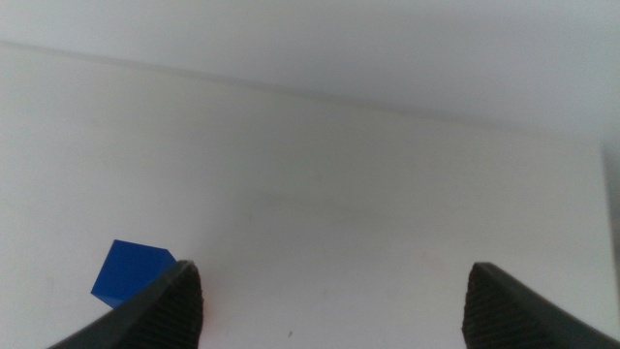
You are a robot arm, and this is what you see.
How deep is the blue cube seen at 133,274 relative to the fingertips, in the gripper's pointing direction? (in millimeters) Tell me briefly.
Something like 216 mm.
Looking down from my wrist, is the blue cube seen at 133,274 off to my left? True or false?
true
